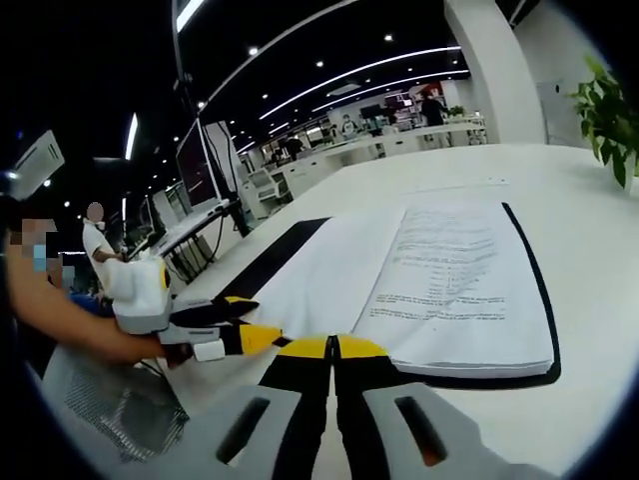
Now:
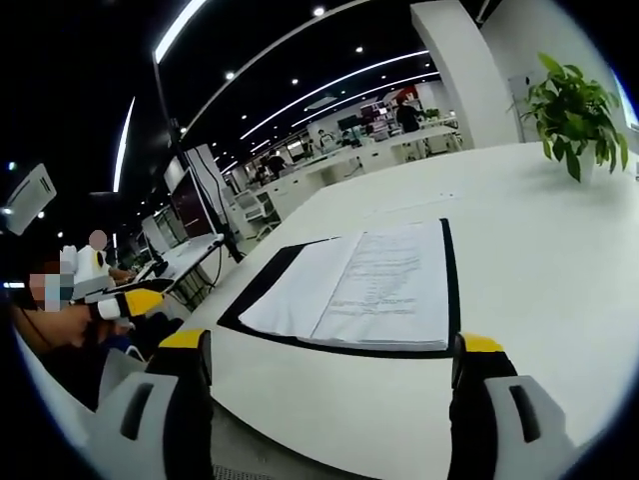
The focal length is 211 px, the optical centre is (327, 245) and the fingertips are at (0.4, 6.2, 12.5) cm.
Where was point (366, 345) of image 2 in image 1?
[447, 370]
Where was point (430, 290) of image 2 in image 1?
[519, 287]
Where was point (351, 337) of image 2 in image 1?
[418, 356]
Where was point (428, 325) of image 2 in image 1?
[529, 338]
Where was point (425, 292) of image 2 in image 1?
[514, 289]
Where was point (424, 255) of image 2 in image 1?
[498, 240]
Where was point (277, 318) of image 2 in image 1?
[290, 310]
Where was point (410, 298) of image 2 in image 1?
[496, 297]
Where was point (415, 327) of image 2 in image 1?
[514, 341]
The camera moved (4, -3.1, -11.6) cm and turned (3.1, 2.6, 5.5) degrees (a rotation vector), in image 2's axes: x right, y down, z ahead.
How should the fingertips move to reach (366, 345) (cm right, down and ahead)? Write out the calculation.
Same point in image 1: (447, 370)
Lens distortion: too large to triangulate
Depth by eye ≈ 23.3 cm
Right of the camera ≈ 4.7 cm
Down from the camera ≈ 12.1 cm
From the fingertips = (right, down, depth) - fingertips = (4.7, 12.1, 23.3) - (0.4, 6.2, 12.5) = (4.3, 5.9, 10.8) cm
Between the fingers? no
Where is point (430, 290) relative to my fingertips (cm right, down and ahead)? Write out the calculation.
Same point in image 1: (519, 287)
Lens distortion: too large to triangulate
Depth by eye ≈ 25.8 cm
Right of the camera ≈ 13.9 cm
Down from the camera ≈ 6.1 cm
From the fingertips = (right, down, depth) - fingertips = (13.9, 6.1, 25.8) - (0.4, 6.2, 12.5) = (13.5, -0.1, 13.3) cm
Between the fingers? no
